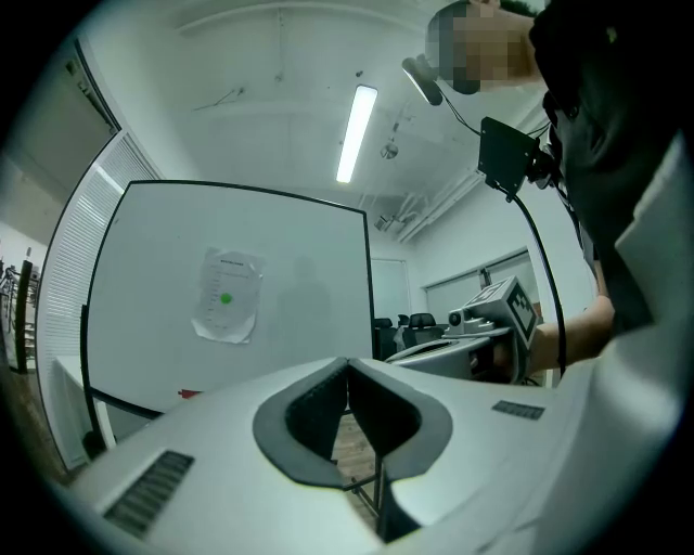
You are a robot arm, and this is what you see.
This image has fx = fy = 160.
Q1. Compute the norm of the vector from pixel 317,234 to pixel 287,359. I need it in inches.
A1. My estimate is 17.6 in.

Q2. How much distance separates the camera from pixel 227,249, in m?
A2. The depth is 0.457 m.

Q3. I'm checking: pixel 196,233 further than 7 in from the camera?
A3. yes

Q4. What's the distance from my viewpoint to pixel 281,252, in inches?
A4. It's 21.0 in away.

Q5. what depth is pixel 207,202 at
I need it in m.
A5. Roughly 0.454 m.

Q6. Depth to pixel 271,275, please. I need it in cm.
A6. 50.1 cm or so.

